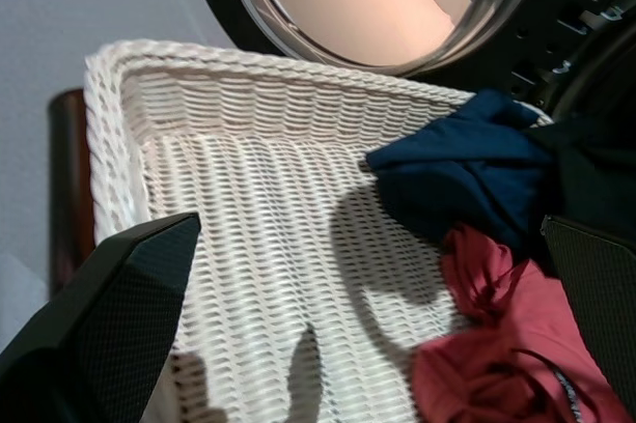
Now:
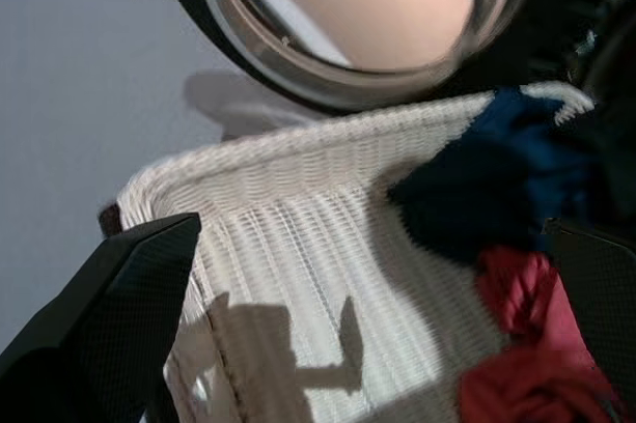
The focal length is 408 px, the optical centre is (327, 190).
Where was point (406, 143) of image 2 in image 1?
[390, 113]
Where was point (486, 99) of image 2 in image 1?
[469, 94]
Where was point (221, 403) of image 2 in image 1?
hidden
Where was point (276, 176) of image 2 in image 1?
[258, 104]
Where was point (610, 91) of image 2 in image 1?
[576, 116]
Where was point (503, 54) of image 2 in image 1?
[489, 59]
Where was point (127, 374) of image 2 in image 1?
on the gripper
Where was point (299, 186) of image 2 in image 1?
[277, 126]
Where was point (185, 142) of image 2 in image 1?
hidden
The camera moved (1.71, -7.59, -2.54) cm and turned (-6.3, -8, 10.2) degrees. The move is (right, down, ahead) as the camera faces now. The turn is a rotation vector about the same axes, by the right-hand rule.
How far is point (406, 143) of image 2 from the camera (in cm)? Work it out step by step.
In image 1: (390, 113)
Lens distortion: small
Corrected for the turn = (390, 113) rotated by (6.3, 8, -10.2) degrees = (433, 46)
Disparity in y = 46 − 143 = -97 px
Pixels from centre = 46 − 190 = -144 px
Depth = (focal length × move down − pixels from centre × move ahead) / disparity = (408 × (-7.59) − (-144) × (-2.54)) / (-97) = (-3096.72 − 365.76) / (-97) = -3462.48 / (-97) = 35.7 cm
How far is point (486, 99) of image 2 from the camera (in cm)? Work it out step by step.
In image 1: (469, 94)
Lens distortion: small
Corrected for the turn = (469, 94) rotated by (6.3, 8, -10.2) degrees = (517, 6)
Disparity in y = 6 − 99 = -93 px
Pixels from centre = 6 − 190 = -184 px
Depth = (focal length × move down − pixels from centre × move ahead) / disparity = (408 × (-7.59) − (-184) × (-2.54)) / (-93) = (-3096.72 − 467.36) / (-93) = -3564.08 / (-93) = 38.3 cm
